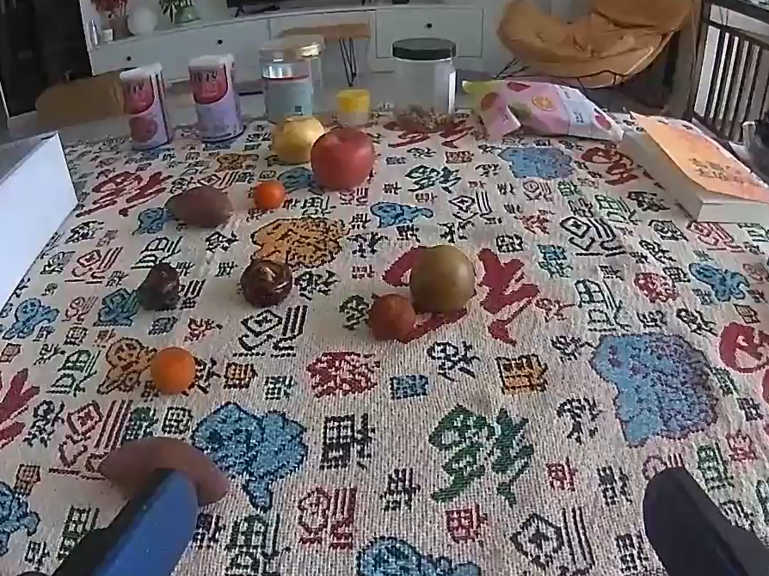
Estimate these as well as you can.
Question: An instruction says 'move ___ from the small orange at [172, 365] to reach the brown round fruit at [444, 272]' in the camera's view. Which word would make it wrong, right or left?
A. left
B. right
Answer: A. left

Question: Switching this landscape shot to portrait by rotating it 90 degrees to the right, is the small orange at [172, 365] above or below the brown round fruit at [444, 272]?
A. below
B. above
Answer: B. above

